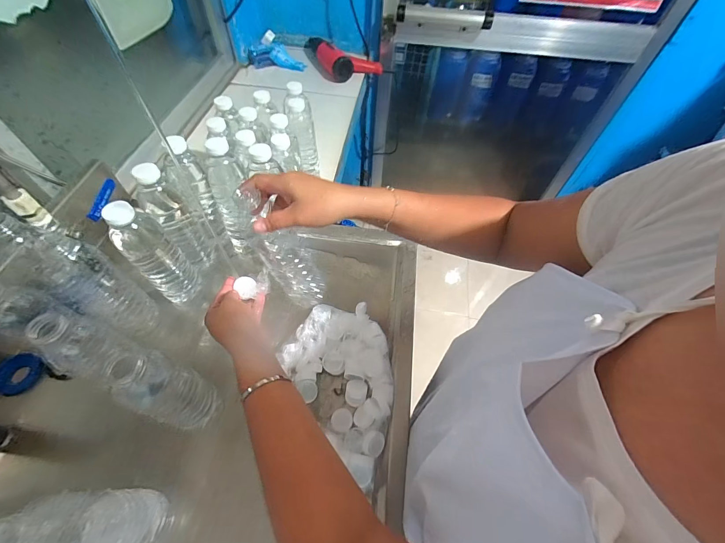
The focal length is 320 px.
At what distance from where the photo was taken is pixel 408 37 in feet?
3.42

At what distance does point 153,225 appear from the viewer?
0.42m

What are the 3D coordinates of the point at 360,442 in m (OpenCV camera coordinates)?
(-0.003, 0.227, 0.420)

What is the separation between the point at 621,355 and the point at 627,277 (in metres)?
0.07

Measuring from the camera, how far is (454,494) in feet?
0.69

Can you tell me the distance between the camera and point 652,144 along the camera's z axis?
4.234 ft

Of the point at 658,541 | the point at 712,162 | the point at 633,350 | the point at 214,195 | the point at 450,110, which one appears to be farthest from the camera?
the point at 450,110

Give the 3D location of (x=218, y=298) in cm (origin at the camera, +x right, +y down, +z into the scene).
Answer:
(-18.9, 3.5, 41.5)

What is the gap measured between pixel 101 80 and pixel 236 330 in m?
0.64

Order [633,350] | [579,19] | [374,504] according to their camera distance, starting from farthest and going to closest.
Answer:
[579,19] > [374,504] > [633,350]

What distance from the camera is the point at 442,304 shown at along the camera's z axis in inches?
60.12

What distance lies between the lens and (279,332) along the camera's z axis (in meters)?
0.52

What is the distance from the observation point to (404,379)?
49.9 cm

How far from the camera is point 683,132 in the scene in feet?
4.08

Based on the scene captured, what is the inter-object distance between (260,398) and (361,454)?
0.18 meters

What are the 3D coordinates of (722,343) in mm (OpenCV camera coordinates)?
(174, 35, 153)

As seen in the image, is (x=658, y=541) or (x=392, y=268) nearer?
(x=658, y=541)

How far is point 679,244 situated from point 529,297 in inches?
4.13

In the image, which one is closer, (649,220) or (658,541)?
(658,541)

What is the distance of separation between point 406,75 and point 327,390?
206.6cm

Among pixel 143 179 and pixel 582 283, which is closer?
pixel 582 283

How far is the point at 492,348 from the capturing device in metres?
0.29

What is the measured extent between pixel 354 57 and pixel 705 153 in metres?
1.07
